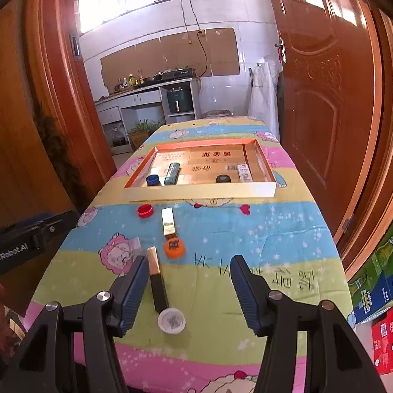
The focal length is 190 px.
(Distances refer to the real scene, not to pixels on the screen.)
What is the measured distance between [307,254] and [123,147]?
2255 mm

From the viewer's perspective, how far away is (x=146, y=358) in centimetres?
13.8

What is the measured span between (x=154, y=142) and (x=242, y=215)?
50.3cm

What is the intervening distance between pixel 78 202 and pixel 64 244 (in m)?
0.13

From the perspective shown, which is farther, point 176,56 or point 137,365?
point 176,56

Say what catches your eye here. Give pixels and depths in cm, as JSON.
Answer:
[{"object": "white cap", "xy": [172, 321], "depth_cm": 17.3}, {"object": "black-and-gold stick", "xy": [157, 280], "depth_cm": 21.2}]

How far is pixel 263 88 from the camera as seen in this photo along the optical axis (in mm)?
1357

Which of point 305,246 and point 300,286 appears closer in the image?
point 300,286

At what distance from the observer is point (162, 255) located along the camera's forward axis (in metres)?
0.26

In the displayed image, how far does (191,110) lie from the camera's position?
185.0cm

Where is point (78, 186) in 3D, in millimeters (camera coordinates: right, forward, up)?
(-295, 398, 30)

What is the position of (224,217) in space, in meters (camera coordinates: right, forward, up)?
(0.046, 0.303, -0.033)

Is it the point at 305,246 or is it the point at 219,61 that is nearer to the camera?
the point at 305,246

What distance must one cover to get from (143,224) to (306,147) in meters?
0.93

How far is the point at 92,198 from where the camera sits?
0.45m

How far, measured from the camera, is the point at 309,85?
658mm

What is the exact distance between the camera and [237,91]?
6.413 ft

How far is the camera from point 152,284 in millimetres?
208
